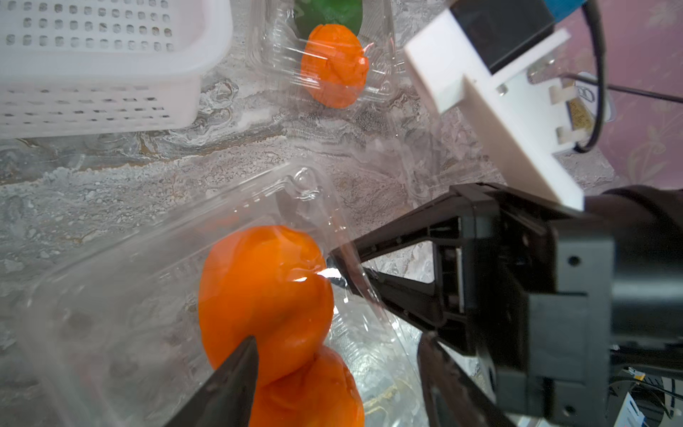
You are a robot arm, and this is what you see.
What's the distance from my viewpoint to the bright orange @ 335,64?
8.3 in from the camera.
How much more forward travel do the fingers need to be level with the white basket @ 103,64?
2.3 in or so.
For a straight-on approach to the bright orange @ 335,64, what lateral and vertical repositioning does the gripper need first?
Move 0.1 in to the left and 3.9 in up.
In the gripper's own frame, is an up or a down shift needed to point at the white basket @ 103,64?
For pointing at the white basket @ 103,64, the required vertical shift in gripper coordinates is up.
